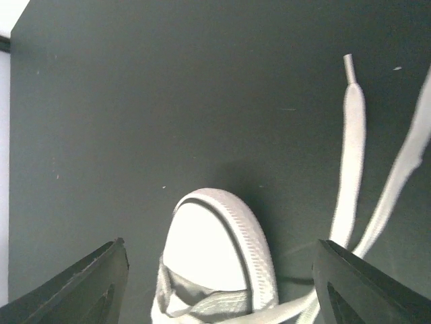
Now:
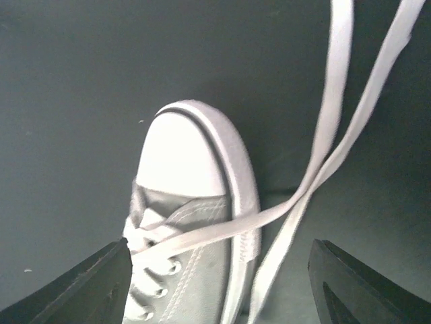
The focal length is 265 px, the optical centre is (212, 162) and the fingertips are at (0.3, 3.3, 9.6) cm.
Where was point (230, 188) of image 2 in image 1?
[250, 283]
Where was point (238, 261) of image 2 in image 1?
out of view
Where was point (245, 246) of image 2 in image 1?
out of view
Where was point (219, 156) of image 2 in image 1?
[240, 250]
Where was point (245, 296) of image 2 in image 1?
out of view
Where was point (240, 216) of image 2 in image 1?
[260, 309]
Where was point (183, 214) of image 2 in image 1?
[206, 306]
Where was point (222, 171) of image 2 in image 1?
[243, 265]
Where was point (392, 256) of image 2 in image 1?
out of view
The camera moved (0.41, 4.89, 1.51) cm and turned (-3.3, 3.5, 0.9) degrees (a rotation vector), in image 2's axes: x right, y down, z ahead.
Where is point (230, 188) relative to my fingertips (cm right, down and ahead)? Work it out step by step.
Match in image 1: (250, 283)
Lens distortion: small
Without the rotation = (250, 283) rotated by (3.3, -3.5, -0.9) degrees = (235, 264)
Parallax in y = 264 - 188 = 76 px
Pixels from centre = 264 - 162 = 102 px
Depth = (focal length × move down - pixels from centre × move ahead) / parallax = (265 × 4.89 - 102 × 1.51) / 76 = (1295.85 - 154.02) / 76 = 1141.83 / 76 = 15.0 cm
Right of the camera = (x - centre x) × depth / focal length = (230 - 212) × 15.0 / 265 = 1.0 cm
Down from the camera = (y - centre y) × depth / focal length = (188 - 162) × 15.0 / 265 = 1.5 cm
Offset = (right, down, depth) - fingertips = (1.0, 1.5, 15.0) - (0.3, 3.3, 9.6) = (0.7, -1.8, 5.4) cm
If I closed now, would that point be between the fingertips? no
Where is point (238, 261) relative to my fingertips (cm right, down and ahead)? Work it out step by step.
Match in image 1: out of view, so can't triangulate
Depth ≈ 15.5 cm
Right of the camera = (x - centre x) × depth / focal length = (238 - 212) × 15.5 / 265 = 1.5 cm
Down from the camera = (y - centre y) × depth / focal length = (261 - 162) × 15.5 / 265 = 5.8 cm
Offset = (right, down, depth) - fingertips = (1.5, 5.8, 15.5) - (0.3, 3.3, 9.6) = (1.2, 2.5, 5.9) cm
If I closed now, would that point be between the fingertips? no
